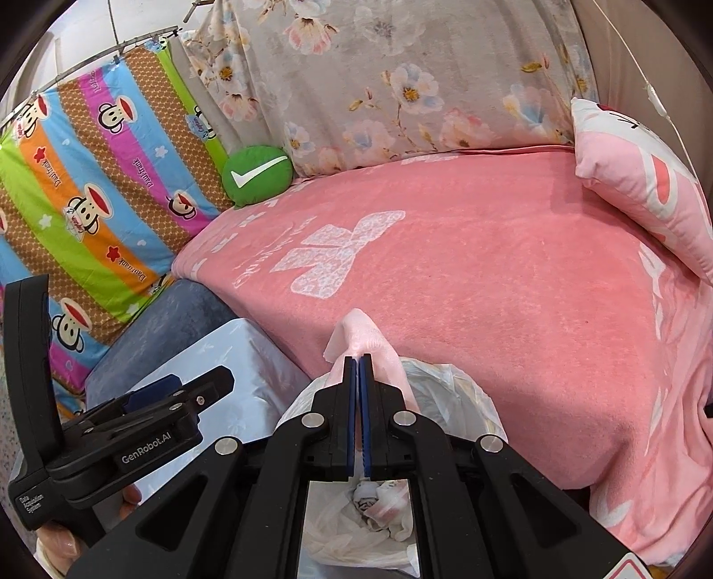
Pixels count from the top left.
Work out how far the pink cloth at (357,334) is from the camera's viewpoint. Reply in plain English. 5.6 inches.
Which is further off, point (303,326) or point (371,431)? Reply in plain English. Probably point (303,326).
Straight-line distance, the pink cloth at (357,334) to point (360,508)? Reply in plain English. approx 14.3 inches
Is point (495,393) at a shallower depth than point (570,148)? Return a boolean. true
